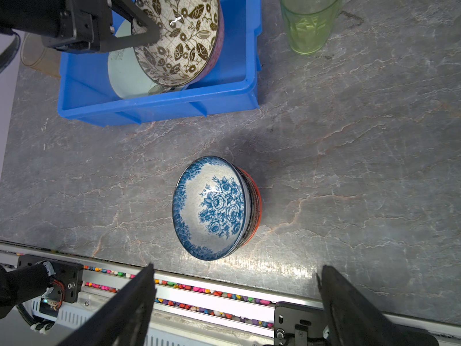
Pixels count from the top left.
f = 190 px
Where does the brown leaf-patterned bowl near [176, 60] sit laterally compared with the fingertips in millimeters? Answer in JSON. Use signs: + is right. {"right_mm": -79}
How far must the jaws travel forward to reach the level of the brown leaf-patterned bowl near [176, 60] in millimeters? Answer in JSON. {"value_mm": 230}
